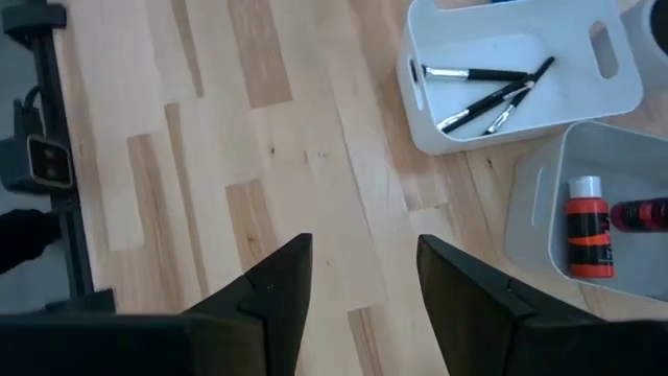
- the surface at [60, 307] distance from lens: 313 mm
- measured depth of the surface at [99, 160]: 343 mm
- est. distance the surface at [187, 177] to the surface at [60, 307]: 165 mm
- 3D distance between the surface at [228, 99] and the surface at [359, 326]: 270 mm
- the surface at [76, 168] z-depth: 340 mm
